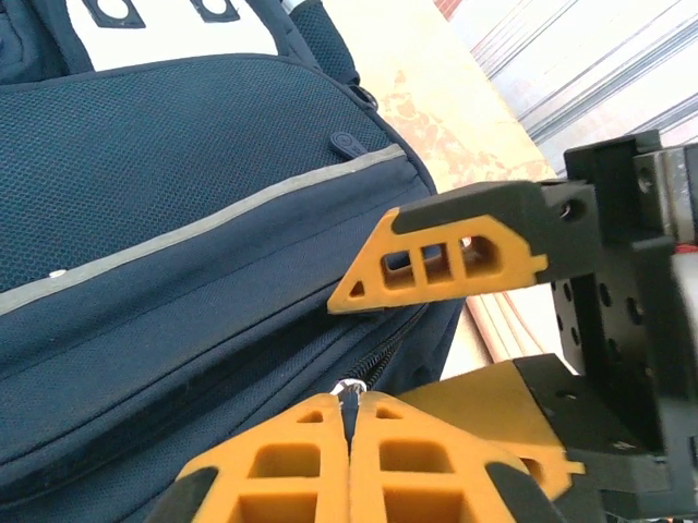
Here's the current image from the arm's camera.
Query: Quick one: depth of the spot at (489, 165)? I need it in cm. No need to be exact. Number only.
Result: 47
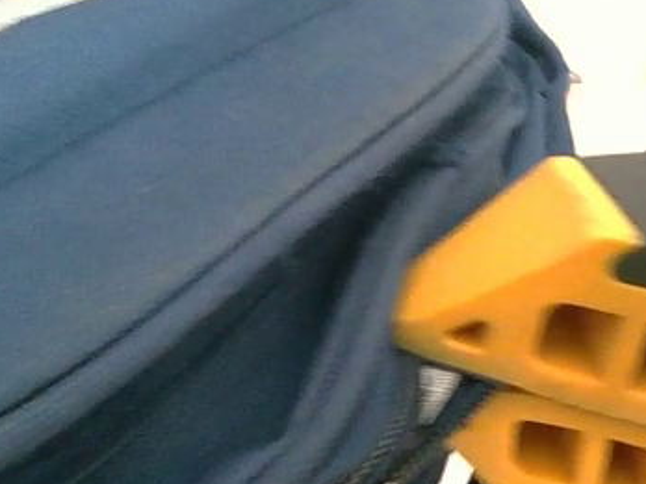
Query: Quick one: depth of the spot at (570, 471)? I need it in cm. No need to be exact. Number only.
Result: 10
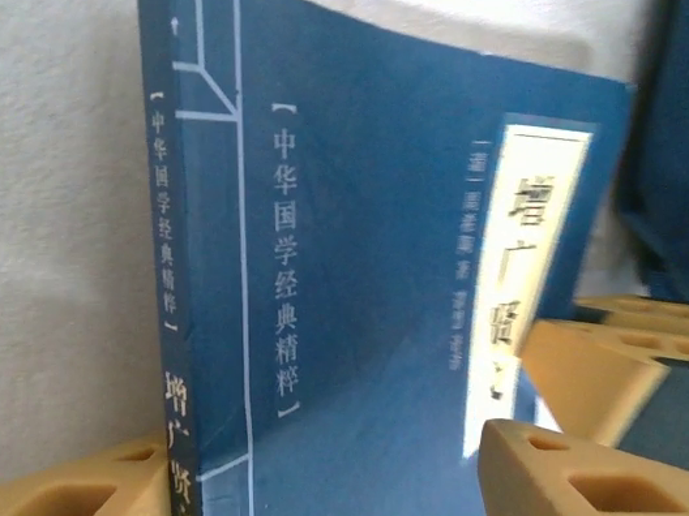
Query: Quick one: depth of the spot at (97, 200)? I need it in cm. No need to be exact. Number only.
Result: 8
